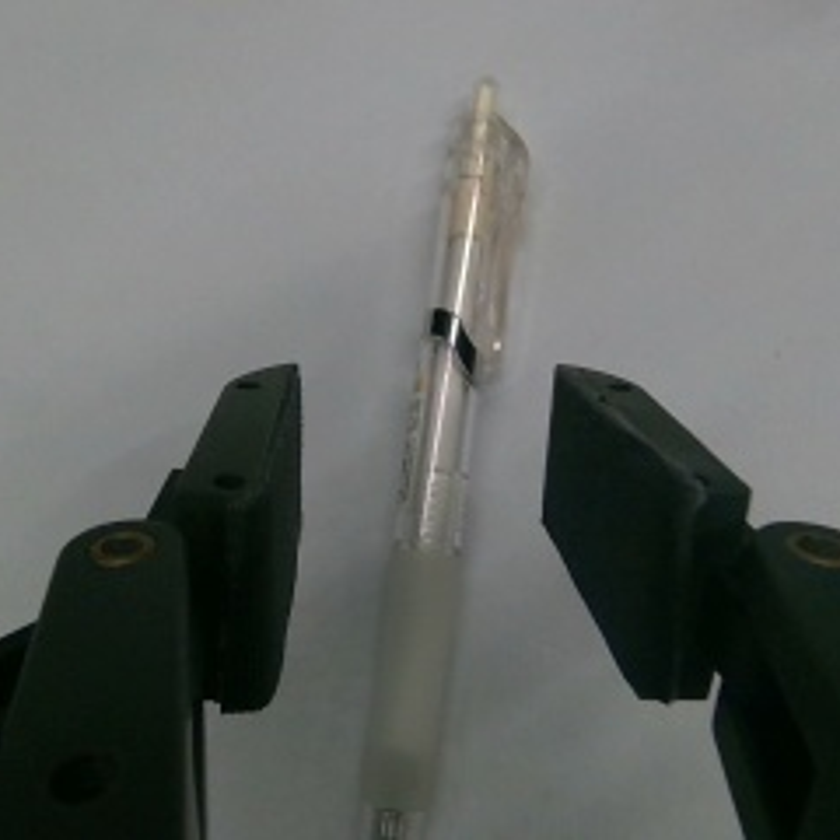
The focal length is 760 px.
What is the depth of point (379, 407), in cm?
14.3
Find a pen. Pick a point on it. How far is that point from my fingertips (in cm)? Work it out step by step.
Where the fingertips would meet: at (439, 471), depth ≈ 11.4 cm
Pen: at (484, 166), depth ≈ 15.0 cm
Forward = object depth - fingertip depth = 15.0 - 11.4 = 3.6 cm
Right of the fingertips ≈ 1.2 cm
Down from the fingertips ≈ -5.8 cm
Distance = √(forward² + right² + down²) = √(3.6² + 1.2² + (-5.8)²) = 6.9 cm
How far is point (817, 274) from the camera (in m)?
0.15
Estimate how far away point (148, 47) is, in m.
0.17
